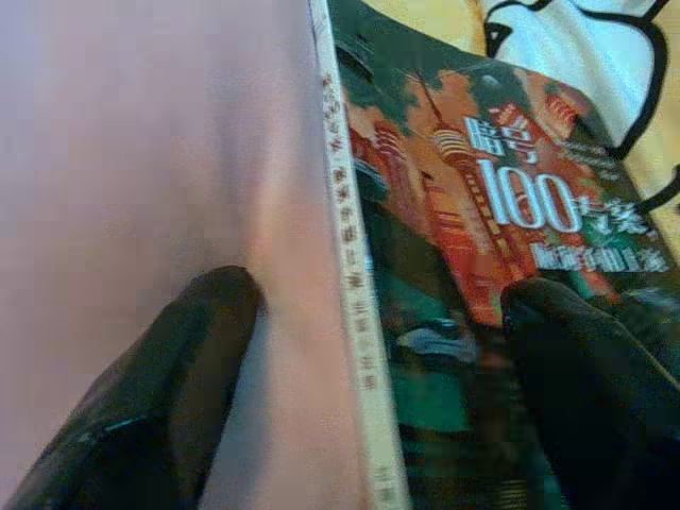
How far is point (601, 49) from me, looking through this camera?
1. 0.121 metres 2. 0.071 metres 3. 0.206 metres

3

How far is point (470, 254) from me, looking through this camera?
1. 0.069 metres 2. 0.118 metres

2

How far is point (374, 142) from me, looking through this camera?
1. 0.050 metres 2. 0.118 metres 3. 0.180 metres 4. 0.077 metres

2

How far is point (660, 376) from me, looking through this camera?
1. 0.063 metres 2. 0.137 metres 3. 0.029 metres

1

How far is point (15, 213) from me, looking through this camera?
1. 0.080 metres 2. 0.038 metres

1

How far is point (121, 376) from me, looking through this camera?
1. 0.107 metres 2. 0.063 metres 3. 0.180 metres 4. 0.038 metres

2

